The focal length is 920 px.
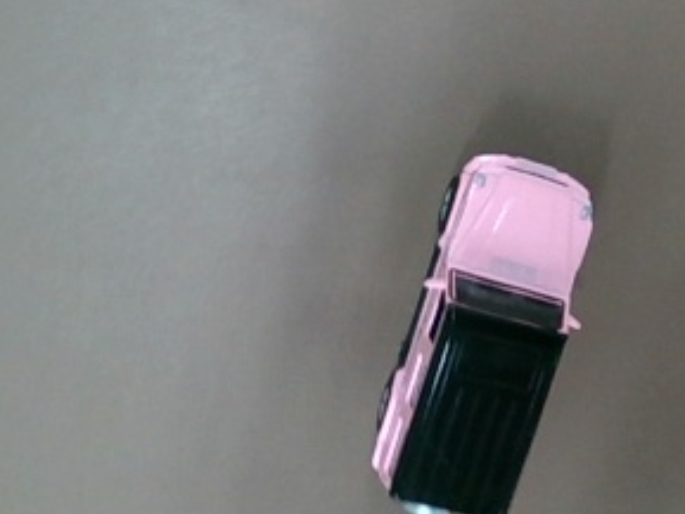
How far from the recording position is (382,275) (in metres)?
0.352

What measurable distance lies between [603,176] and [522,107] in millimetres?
41

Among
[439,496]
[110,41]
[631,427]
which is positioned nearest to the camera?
[439,496]

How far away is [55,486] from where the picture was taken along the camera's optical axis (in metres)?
0.368

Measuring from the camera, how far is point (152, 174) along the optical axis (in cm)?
34.6

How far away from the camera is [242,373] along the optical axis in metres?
0.359

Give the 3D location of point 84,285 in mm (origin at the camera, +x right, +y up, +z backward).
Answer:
(-92, -10, -354)

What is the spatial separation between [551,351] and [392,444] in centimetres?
6.6

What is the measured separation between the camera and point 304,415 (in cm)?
36.2

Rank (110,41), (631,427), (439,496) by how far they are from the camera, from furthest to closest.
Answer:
(631,427) > (110,41) > (439,496)

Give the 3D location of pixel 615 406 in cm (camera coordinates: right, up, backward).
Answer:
(11.0, -6.1, -36.0)

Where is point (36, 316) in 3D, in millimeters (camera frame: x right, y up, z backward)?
(-109, -21, -356)

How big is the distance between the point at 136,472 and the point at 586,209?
19.6cm

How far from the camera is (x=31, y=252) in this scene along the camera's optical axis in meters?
0.352

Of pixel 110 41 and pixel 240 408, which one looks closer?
pixel 110 41

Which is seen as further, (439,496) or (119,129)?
(119,129)

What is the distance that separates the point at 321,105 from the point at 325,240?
0.164 feet

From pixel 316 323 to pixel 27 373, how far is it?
0.347ft

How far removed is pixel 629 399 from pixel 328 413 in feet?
0.394

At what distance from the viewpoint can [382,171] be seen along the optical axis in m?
0.345

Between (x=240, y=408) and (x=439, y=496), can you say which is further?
(x=240, y=408)

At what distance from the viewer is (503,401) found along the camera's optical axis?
31.0 cm

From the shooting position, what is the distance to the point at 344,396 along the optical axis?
1.183 feet
